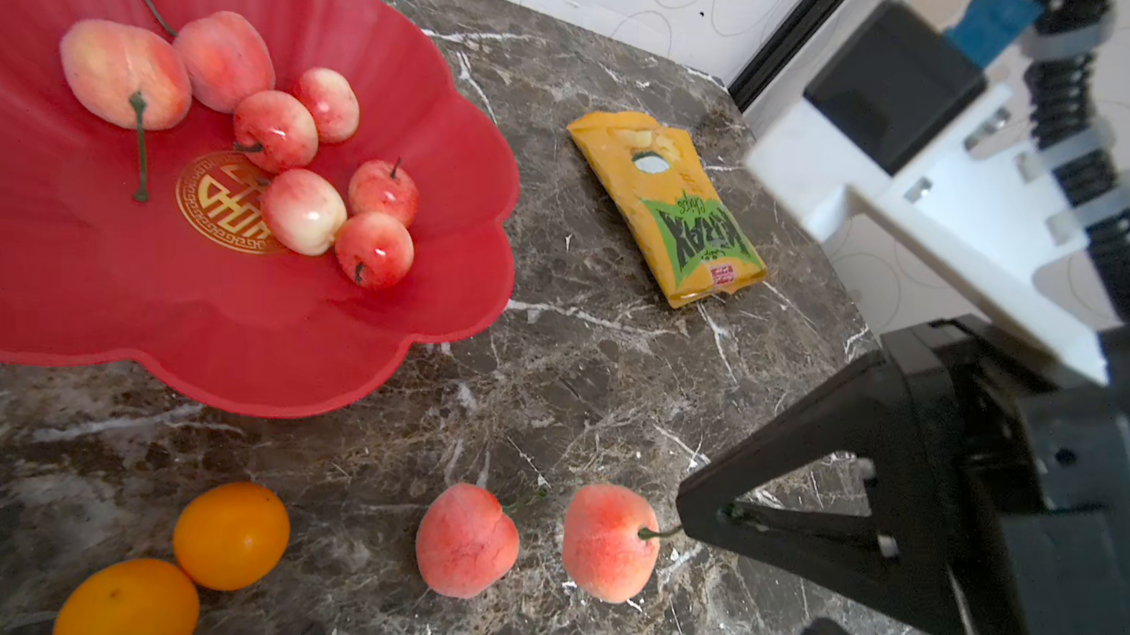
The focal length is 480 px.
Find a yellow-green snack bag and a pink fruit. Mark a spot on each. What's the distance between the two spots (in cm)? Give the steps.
Yellow-green snack bag: at (704, 260), depth ≈ 41.2 cm
Pink fruit: at (469, 539), depth ≈ 19.1 cm
Gap in the image plane ≈ 21.9 cm
Depth gap = 41.2 - 19.1 = 22.1 cm
Total distance = √(gap in the image plane² + depth gap²) = √(21.9² + 22.1²) = 31.1 cm
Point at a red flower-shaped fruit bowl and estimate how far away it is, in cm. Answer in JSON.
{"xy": [29, 269], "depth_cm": 16.7}
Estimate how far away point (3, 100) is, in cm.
19.0
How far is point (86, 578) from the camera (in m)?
0.159
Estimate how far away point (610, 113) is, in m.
0.438
